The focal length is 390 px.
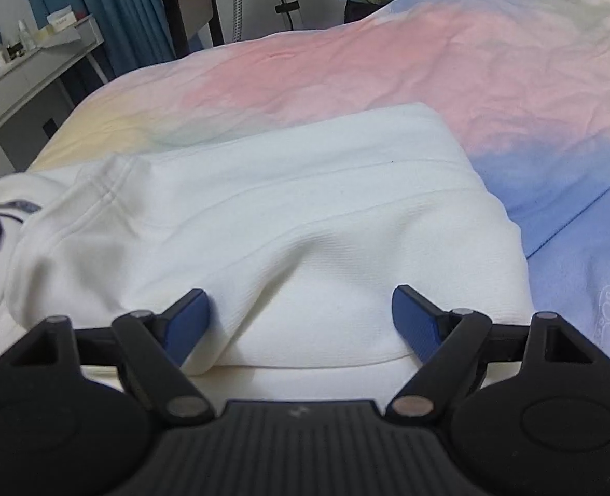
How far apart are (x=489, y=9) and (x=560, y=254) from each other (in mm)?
421

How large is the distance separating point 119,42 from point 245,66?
1.784 metres

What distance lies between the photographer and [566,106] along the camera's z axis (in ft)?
0.976

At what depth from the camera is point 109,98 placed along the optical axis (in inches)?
21.98

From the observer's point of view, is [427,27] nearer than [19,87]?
Yes

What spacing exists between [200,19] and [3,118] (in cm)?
87.6

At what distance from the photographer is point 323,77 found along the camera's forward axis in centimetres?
42.4

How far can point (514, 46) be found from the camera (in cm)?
37.5

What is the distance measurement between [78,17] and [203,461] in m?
2.401

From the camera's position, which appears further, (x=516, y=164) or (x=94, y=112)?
(x=94, y=112)

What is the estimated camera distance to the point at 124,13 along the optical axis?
5.325ft

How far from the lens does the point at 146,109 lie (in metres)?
0.489

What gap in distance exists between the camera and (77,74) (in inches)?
74.27

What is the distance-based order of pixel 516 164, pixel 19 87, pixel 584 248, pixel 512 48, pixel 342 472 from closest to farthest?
pixel 342 472 < pixel 584 248 < pixel 516 164 < pixel 512 48 < pixel 19 87

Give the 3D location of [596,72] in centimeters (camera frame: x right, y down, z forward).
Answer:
(34.2, -19.3, 32.3)

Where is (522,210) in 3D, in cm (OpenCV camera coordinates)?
(14.8, -2.2, 23.5)

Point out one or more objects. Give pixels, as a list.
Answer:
- white pants (294, 215)

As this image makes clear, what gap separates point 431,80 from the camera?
369mm
